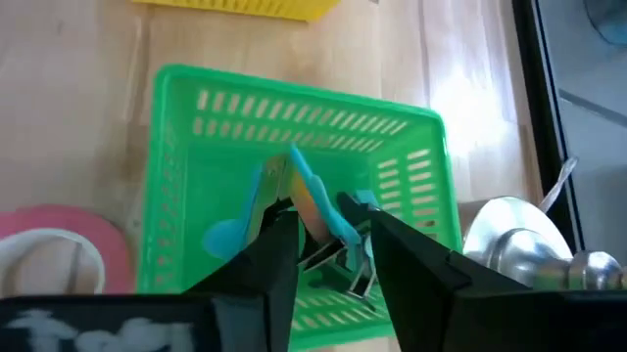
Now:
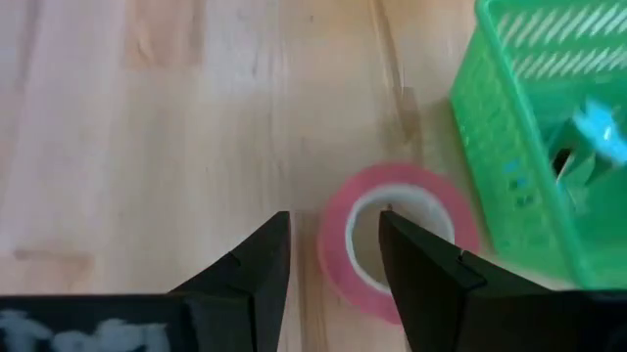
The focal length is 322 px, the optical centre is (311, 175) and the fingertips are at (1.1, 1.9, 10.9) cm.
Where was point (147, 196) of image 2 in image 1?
out of view
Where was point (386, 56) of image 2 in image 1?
[133, 91]
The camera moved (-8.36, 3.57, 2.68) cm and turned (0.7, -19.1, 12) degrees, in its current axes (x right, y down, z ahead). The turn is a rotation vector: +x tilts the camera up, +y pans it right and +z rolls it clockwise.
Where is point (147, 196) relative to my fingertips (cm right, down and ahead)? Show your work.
Match in image 1: out of view, so can't triangulate
Depth by eye ≈ 14.6 cm
Right of the camera = (x - centre x) × depth / focal length = (147 - 311) × 14.6 / 322 = -7.4 cm
Down from the camera = (y - centre y) × depth / focal length = (196 - 175) × 14.6 / 322 = 1.0 cm
Offset = (right, down, depth) - fingertips = (-7.4, 1.0, 14.6) - (1.1, 1.9, 10.9) = (-8.5, -0.9, 3.7) cm
Between the fingers? no
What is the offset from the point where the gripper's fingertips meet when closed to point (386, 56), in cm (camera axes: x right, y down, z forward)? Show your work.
Match in image 1: (133, 91)
Lens distortion: small
With the camera's turn undone = (133, 91) rotated by (-0.7, 19.1, -12) degrees = (244, 129)
Shift in x = 244 - 386 = -142 px
Pixels from centre = 244 - 311 = -67 px
Depth = (focal length × move right - pixels from centre × move ahead) / shift = (322 × (-8.36) - (-67) × 2.68) / (-142) = (-2691.92 - (-179.56)) / (-142) = -2512.36 / (-142) = 17.7 cm
Right of the camera = (x - centre x) × depth / focal length = (386 - 311) × 17.7 / 322 = 4.1 cm
Down from the camera = (y - centre y) × depth / focal length = (56 - 175) × 17.7 / 322 = -6.5 cm
Offset = (right, down, depth) - fingertips = (4.1, -6.5, 17.7) - (1.1, 1.9, 10.9) = (3.0, -8.4, 6.8) cm
Between the fingers? no
